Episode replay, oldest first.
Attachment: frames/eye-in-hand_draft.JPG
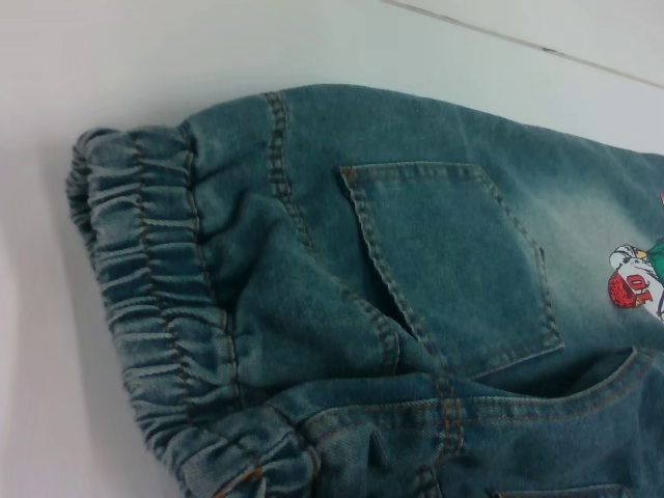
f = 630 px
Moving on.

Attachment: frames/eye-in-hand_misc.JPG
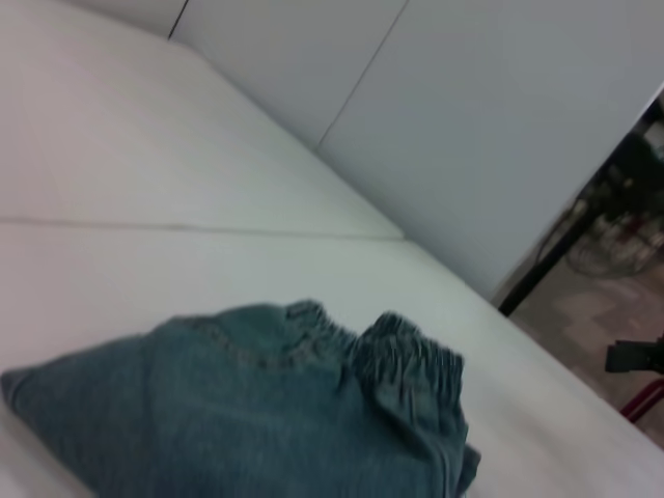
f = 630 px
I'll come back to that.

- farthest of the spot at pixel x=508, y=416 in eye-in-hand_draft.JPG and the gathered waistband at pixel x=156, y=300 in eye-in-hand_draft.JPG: spot at pixel x=508, y=416 in eye-in-hand_draft.JPG
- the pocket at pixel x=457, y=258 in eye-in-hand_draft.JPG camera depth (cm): 32.6
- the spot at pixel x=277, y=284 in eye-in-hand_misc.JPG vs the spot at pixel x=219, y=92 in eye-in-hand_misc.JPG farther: spot at pixel x=219, y=92 in eye-in-hand_misc.JPG
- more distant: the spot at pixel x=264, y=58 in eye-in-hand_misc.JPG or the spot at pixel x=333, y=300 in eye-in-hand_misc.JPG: spot at pixel x=264, y=58 in eye-in-hand_misc.JPG
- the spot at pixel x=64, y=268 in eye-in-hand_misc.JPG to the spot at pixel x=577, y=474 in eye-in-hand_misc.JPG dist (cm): 46.1
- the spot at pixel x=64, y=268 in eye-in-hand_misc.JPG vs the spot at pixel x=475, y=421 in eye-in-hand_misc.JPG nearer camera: spot at pixel x=64, y=268 in eye-in-hand_misc.JPG
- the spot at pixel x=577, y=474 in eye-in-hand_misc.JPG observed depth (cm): 56.6
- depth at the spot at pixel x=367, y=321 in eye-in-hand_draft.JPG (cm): 24.7
